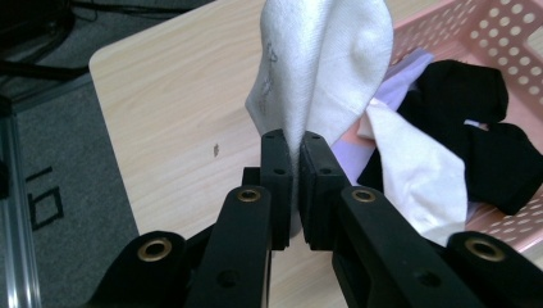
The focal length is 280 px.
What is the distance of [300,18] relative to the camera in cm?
9.1

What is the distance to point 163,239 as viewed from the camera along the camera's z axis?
64mm

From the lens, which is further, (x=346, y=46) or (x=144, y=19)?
(x=144, y=19)

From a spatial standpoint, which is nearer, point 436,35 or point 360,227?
point 360,227

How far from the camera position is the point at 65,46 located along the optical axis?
4.122ft

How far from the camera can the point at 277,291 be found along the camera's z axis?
0.883 feet

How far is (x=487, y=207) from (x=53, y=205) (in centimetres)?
123.8

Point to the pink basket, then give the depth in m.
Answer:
(506, 39), 0.304 m

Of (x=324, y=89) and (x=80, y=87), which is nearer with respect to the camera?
(x=324, y=89)

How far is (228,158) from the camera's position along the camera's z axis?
0.320 meters

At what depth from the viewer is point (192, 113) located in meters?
0.343

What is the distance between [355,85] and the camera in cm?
13.0

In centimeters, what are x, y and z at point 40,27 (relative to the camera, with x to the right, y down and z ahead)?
(-103.0, -56.3, 122.9)

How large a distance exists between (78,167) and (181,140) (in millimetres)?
936

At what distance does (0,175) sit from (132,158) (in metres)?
1.012

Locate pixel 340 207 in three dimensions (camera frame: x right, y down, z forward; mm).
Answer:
(19, 15, 77)

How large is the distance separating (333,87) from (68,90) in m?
1.372

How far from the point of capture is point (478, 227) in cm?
26.8
